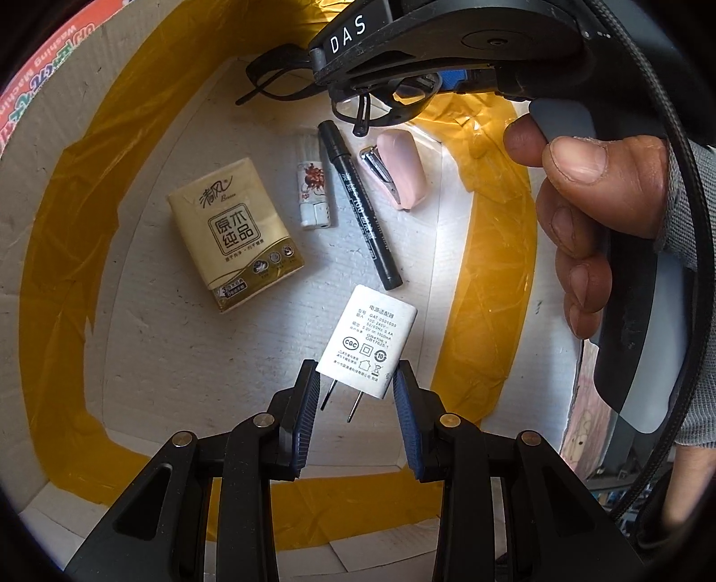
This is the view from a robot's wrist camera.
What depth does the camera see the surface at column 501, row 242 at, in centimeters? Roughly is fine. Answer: 16 centimeters
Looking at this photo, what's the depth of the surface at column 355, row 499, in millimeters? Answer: 123 millimeters
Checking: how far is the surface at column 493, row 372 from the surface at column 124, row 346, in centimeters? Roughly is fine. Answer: 22 centimeters
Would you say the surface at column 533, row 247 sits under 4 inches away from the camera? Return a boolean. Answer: false
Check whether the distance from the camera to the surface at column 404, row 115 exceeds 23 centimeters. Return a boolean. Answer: false
